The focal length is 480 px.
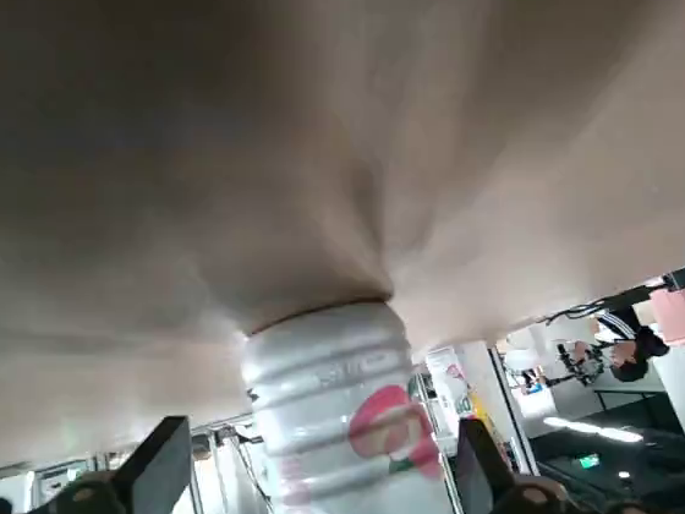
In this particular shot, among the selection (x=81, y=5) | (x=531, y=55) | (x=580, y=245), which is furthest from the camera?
(x=580, y=245)

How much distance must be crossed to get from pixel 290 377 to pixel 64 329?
6.7cm

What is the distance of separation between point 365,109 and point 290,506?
124 mm

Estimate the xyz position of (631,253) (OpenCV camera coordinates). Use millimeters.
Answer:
(164, -2, 264)

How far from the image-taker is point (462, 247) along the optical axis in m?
0.138

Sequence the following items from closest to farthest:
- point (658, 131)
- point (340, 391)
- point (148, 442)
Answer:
point (658, 131) < point (148, 442) < point (340, 391)

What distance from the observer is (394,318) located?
17.1 cm

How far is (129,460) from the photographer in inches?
4.37

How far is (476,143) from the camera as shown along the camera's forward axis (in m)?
0.078

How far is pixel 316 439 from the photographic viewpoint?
0.143 meters

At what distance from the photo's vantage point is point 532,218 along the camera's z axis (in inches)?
4.94

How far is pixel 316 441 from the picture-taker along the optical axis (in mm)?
143

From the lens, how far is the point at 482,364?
98.7cm

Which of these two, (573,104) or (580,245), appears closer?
(573,104)

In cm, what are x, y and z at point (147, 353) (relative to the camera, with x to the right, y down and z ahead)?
(-6.6, 3.2, 16.0)

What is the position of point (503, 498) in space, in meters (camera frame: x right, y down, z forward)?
(0.033, 0.050, 0.095)

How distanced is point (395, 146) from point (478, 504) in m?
0.089

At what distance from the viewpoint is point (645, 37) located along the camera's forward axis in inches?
2.42

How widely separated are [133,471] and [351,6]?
10.8 centimetres

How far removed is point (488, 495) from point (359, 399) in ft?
0.173

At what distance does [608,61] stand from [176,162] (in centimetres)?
6.0

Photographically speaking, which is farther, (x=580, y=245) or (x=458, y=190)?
(x=580, y=245)

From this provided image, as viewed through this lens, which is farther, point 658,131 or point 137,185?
point 658,131
